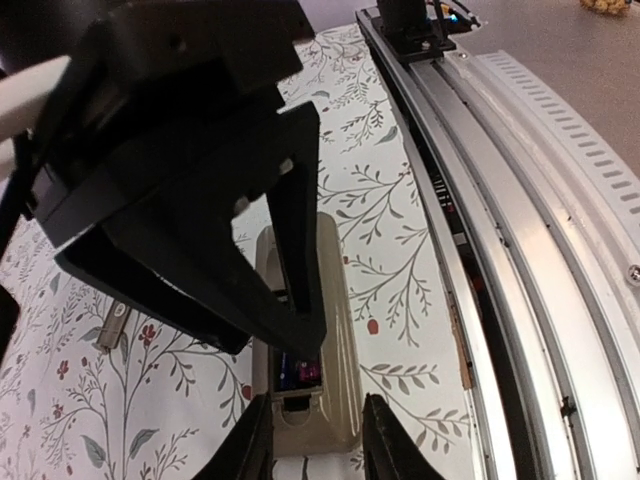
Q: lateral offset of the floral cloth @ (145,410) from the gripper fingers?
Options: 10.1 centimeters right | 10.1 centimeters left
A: 10.1 centimeters left
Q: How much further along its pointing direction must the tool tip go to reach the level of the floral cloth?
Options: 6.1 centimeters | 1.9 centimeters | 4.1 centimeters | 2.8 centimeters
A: 4.1 centimeters
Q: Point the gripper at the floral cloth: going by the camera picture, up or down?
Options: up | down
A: down
